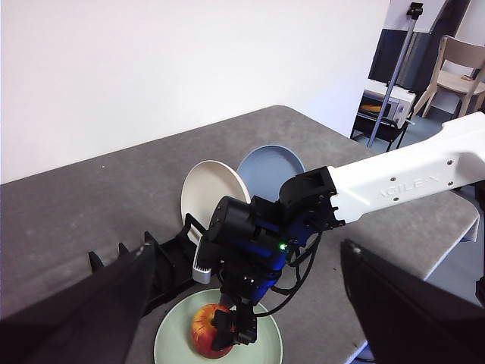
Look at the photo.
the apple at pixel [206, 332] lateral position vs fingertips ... left 6.1 cm
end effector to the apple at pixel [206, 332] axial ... 28.3 cm
